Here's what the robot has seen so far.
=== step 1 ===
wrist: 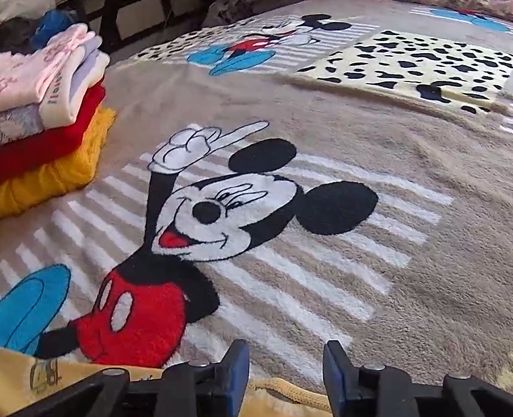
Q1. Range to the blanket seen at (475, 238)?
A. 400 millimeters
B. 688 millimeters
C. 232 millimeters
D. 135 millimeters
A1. C. 232 millimeters

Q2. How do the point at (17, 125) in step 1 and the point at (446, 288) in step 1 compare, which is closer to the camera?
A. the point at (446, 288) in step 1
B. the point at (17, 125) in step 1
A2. A. the point at (446, 288) in step 1

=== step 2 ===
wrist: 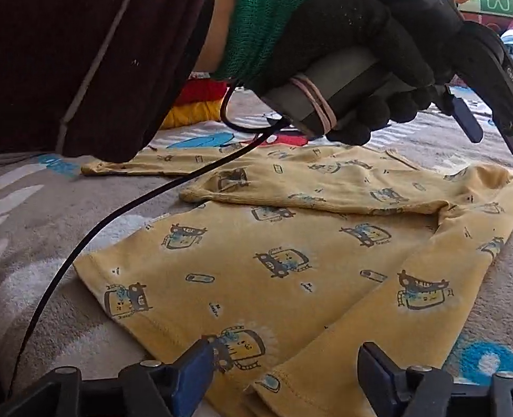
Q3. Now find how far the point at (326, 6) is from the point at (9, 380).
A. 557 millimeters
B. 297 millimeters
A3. B. 297 millimeters

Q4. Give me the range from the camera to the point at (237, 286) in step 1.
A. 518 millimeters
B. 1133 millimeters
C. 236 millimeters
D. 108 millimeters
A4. C. 236 millimeters

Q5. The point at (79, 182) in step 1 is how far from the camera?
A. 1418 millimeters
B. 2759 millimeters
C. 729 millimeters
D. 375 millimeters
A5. D. 375 millimeters

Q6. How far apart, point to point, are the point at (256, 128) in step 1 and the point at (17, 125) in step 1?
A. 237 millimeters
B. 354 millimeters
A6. A. 237 millimeters

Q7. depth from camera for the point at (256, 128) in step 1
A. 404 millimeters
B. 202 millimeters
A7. A. 404 millimeters

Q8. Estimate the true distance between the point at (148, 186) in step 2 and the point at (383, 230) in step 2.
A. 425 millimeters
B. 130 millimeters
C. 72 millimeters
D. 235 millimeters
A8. D. 235 millimeters

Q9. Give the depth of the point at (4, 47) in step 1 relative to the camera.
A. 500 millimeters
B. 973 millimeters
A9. B. 973 millimeters

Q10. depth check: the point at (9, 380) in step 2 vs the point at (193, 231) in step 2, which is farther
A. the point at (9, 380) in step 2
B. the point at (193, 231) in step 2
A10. B. the point at (193, 231) in step 2

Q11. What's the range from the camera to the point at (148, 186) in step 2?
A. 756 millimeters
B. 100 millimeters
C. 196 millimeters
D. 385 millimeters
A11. D. 385 millimeters

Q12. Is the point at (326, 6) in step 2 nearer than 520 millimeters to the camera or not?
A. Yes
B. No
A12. A. Yes

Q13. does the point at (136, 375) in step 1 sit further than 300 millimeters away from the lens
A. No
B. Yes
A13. A. No

